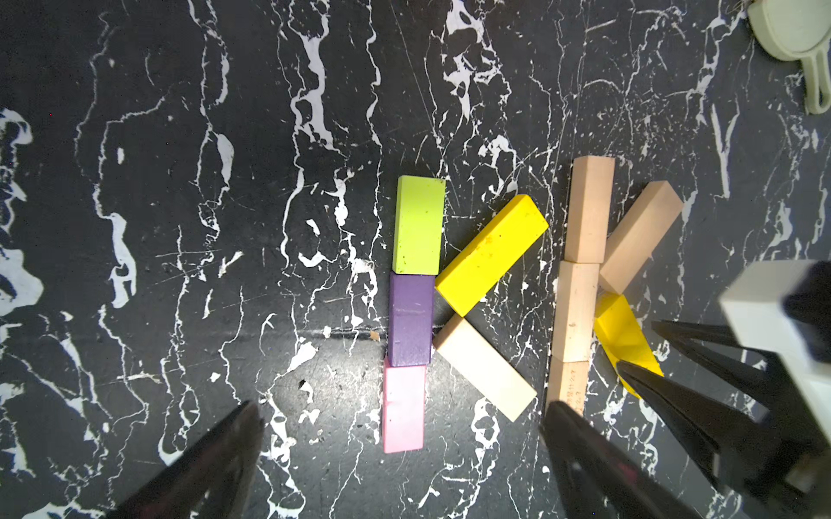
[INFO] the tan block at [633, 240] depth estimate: 23.2 cm
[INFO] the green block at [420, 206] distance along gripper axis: 12.1 cm
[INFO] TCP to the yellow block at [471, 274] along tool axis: 11.4 cm
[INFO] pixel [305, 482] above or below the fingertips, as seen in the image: below
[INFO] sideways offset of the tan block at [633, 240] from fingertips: right by 18.1 cm
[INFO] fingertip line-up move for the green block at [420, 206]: right by 0.8 cm, up by 2.8 cm
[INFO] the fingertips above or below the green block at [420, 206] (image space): below
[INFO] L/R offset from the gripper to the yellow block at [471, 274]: right by 4.6 cm
